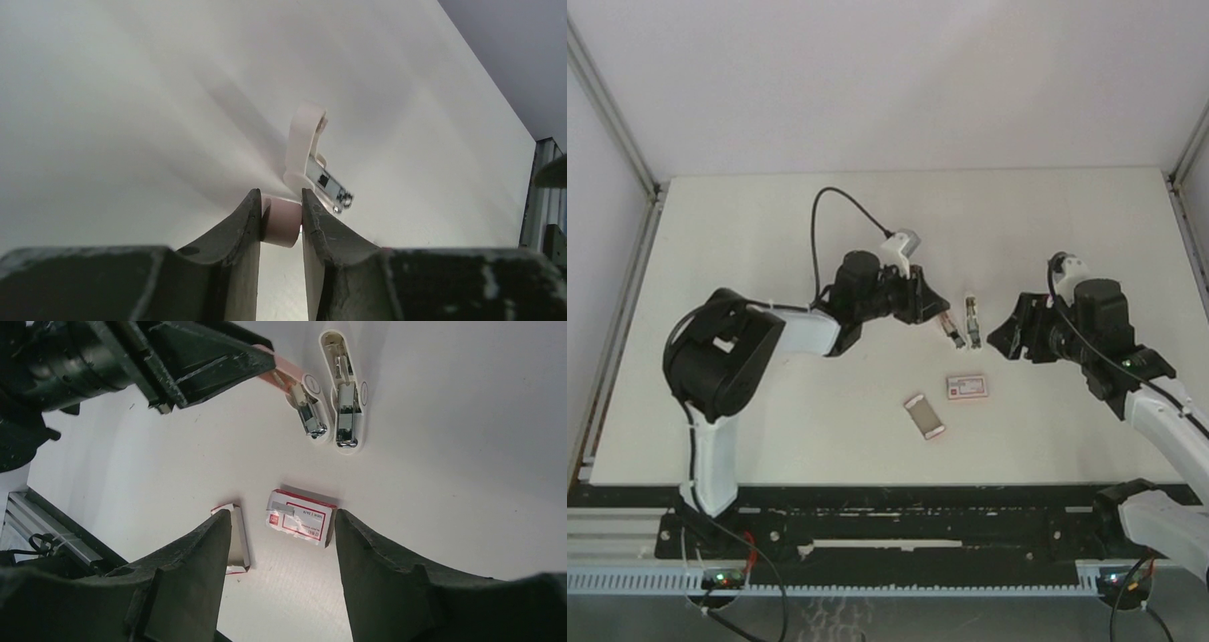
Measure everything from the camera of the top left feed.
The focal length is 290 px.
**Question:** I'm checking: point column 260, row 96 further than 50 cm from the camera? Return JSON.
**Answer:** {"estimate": false}

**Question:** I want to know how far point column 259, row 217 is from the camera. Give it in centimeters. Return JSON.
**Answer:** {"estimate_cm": 12.4}

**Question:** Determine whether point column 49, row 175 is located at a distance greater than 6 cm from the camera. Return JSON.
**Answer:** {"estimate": true}

